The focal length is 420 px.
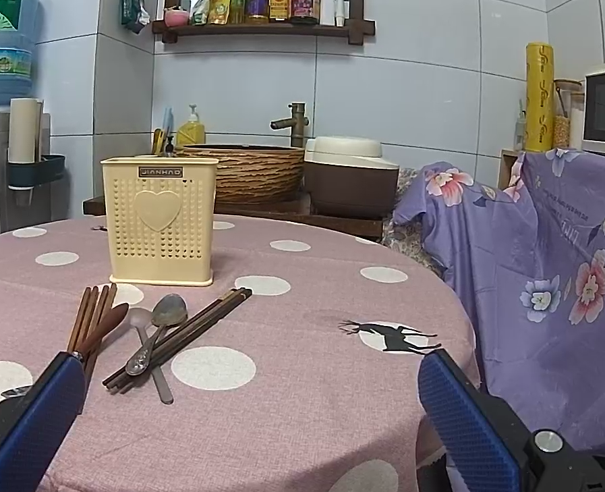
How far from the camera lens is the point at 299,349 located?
1.245ft

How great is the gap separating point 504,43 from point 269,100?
909 mm

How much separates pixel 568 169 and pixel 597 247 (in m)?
0.276

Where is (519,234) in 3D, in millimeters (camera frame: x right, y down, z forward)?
(561, -26, 967)

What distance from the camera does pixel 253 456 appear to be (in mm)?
238

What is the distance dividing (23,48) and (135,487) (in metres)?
1.174

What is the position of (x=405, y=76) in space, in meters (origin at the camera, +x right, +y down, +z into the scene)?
(0.371, -0.581, 1.330)

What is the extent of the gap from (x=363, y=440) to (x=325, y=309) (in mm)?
223

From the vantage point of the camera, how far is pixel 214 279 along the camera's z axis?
0.538 meters

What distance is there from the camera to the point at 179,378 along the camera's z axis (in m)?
0.312

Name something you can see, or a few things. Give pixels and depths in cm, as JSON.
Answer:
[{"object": "cream plastic holder", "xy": [160, 222], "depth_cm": 48.0}, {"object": "pink dotted tablecloth", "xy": [283, 448], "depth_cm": 24.8}]

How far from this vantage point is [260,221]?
902 millimetres

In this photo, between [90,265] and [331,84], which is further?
[331,84]

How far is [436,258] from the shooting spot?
930 mm

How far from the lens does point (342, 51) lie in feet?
4.335

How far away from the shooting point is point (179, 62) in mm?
1359

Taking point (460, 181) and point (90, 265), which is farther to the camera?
point (460, 181)

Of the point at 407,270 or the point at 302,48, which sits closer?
the point at 407,270
